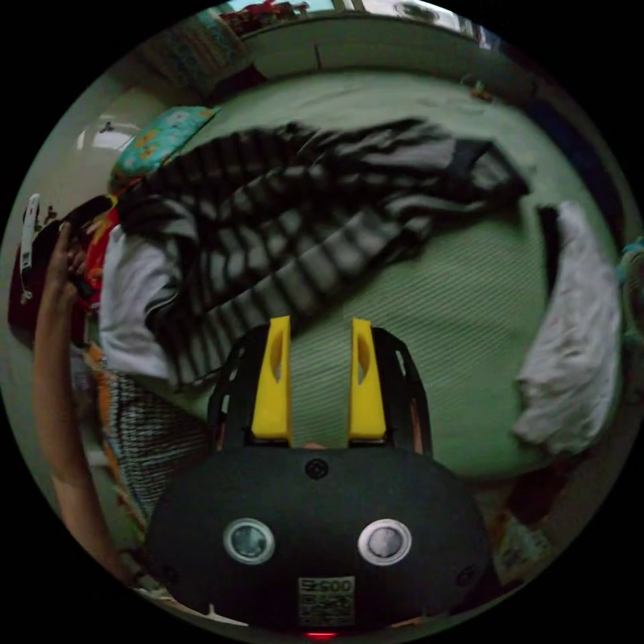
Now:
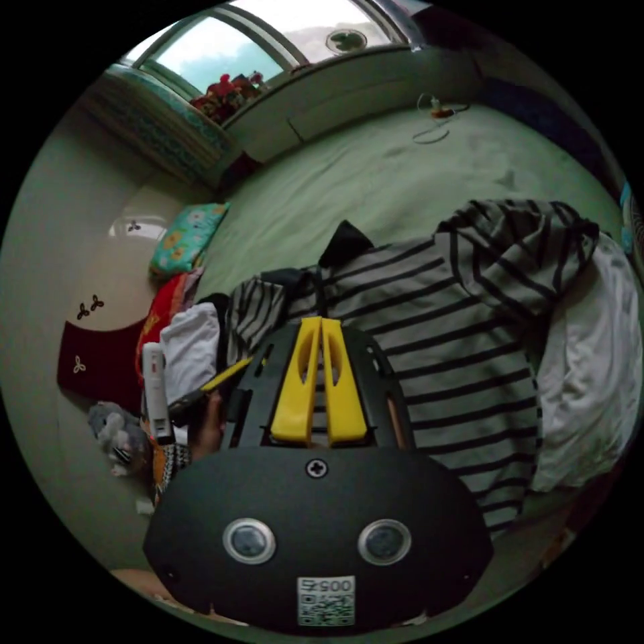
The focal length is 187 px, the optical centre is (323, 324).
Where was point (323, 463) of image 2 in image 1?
on the gripper
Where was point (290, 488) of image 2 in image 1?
on the gripper
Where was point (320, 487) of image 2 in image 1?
on the gripper
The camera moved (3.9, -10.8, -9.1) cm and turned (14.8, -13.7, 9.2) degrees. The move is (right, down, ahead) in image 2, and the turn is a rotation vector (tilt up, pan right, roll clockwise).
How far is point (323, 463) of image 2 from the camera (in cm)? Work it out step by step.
Same point in image 1: it moves with the camera, so can't triangulate
Depth by eye ≈ 4.6 cm
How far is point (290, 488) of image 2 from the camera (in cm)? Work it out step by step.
Same point in image 1: it moves with the camera, so can't triangulate
Depth by eye ≈ 4.0 cm
